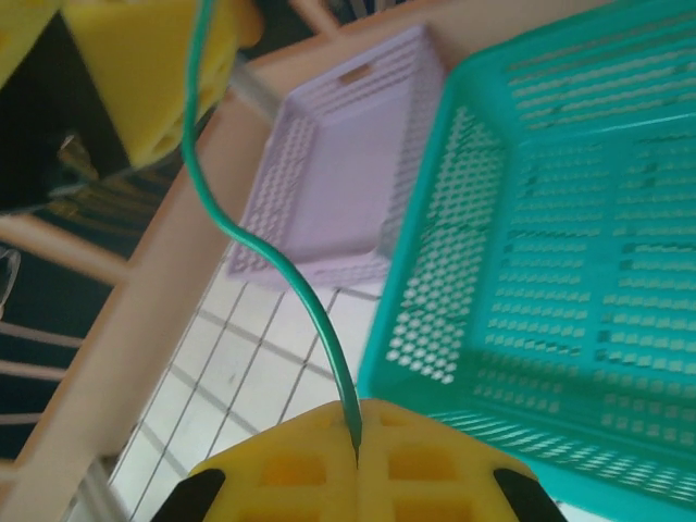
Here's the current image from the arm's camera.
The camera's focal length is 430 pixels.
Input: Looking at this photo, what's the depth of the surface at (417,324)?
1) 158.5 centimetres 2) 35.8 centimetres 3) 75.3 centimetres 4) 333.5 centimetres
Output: 2
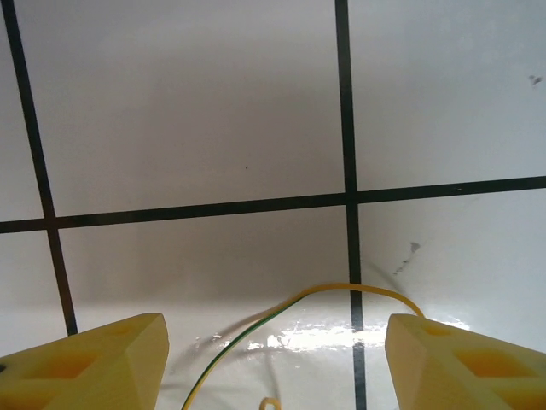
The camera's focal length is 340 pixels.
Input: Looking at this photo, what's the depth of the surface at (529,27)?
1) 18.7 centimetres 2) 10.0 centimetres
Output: 2
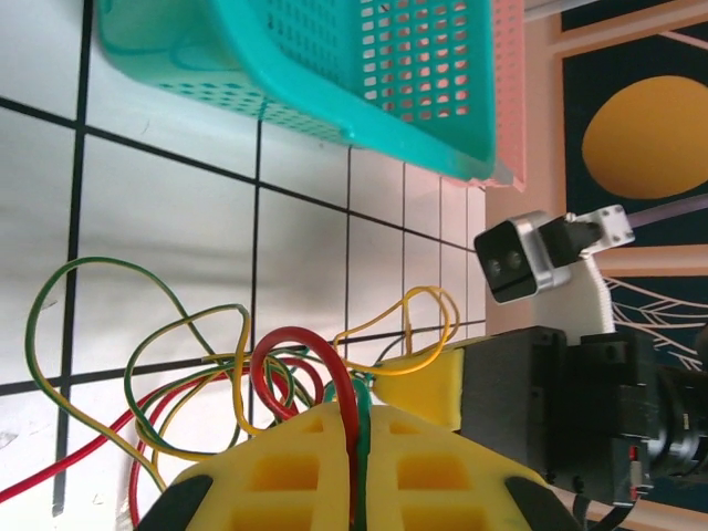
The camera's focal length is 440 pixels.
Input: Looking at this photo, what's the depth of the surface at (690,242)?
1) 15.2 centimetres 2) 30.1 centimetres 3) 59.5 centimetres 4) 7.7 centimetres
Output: 3
